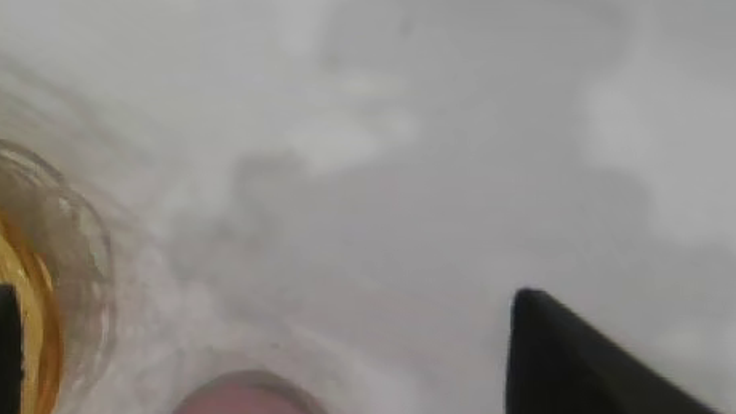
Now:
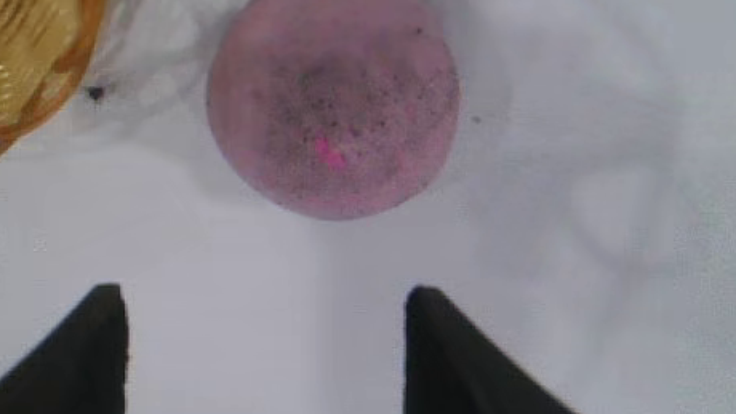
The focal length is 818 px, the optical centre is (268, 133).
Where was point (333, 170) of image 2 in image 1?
out of view
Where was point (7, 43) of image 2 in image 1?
out of view
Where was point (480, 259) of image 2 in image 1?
out of view
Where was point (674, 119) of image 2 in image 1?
out of view
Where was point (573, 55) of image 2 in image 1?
out of view
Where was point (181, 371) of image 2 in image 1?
out of view
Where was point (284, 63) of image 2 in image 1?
out of view
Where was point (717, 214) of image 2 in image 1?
out of view
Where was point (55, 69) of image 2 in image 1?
out of view
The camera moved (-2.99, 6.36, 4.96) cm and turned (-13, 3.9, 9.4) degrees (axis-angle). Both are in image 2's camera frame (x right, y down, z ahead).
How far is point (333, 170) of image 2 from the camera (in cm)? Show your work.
Match in image 1: out of view, so can't triangulate
Depth ≈ 18.1 cm
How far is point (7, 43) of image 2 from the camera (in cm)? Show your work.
Match in image 1: out of view, so can't triangulate
Depth ≈ 21.8 cm
